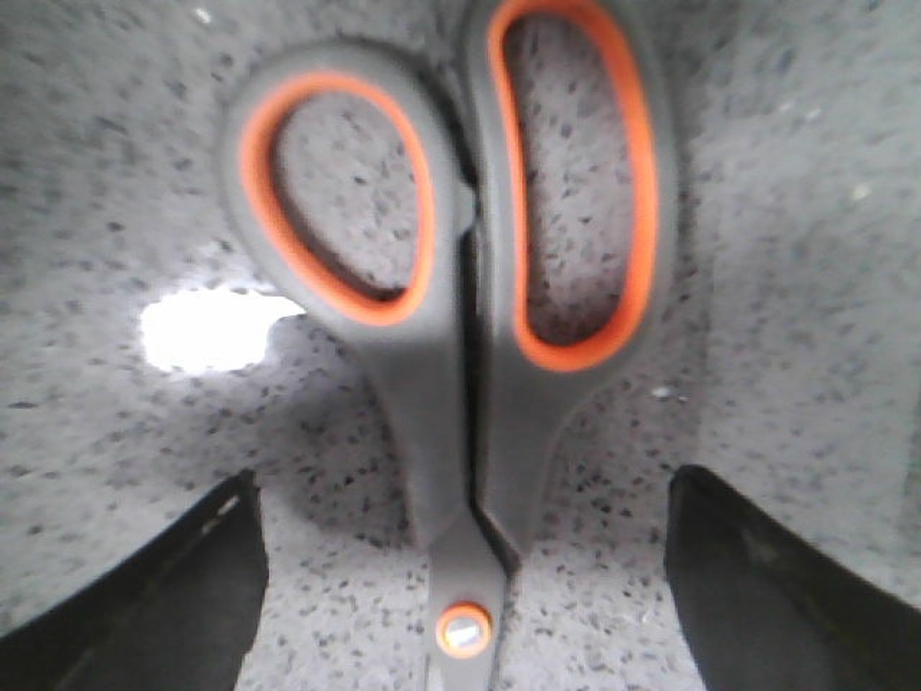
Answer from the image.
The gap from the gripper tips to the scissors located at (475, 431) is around 21 millimetres.
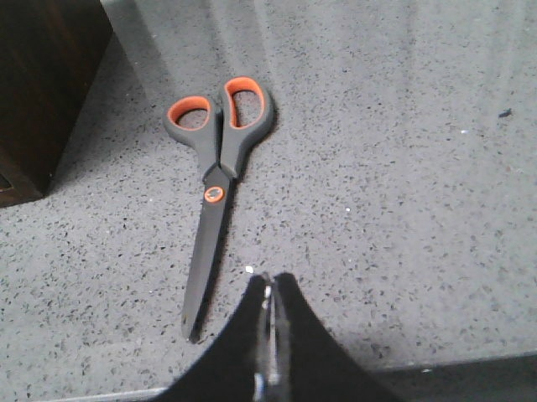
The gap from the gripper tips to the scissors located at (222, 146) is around 158 millimetres.
